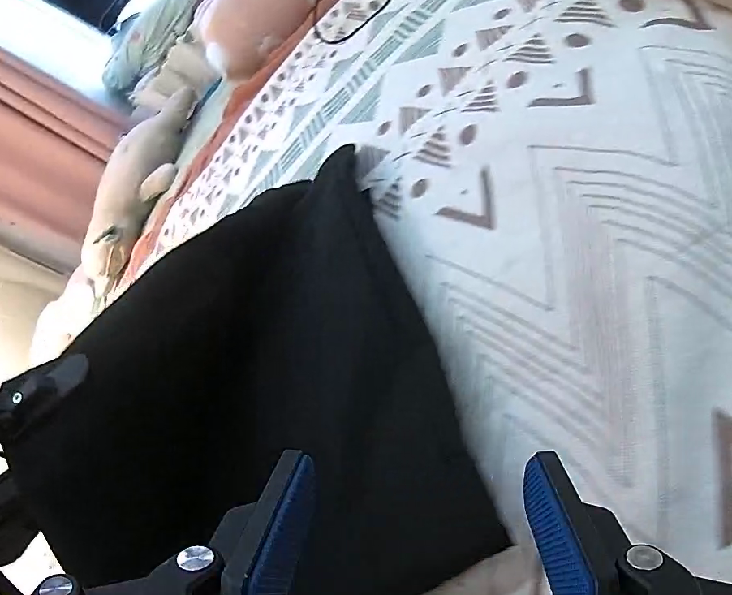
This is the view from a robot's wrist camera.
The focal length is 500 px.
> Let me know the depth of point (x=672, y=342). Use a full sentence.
Looking through the camera, point (x=672, y=342) is about 0.156 meters away.
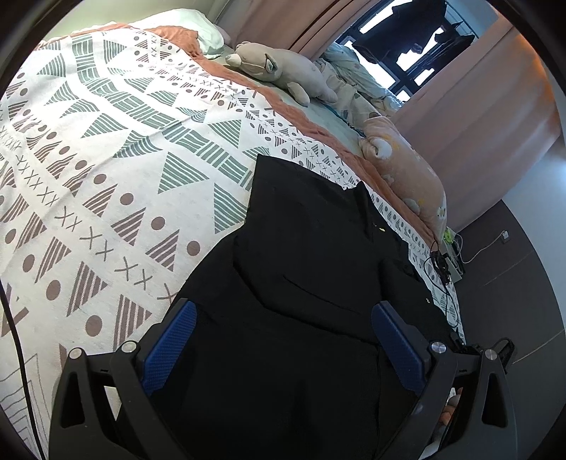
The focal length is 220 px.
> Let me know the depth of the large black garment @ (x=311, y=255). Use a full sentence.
Looking through the camera, the large black garment @ (x=311, y=255) is about 0.271 meters away.
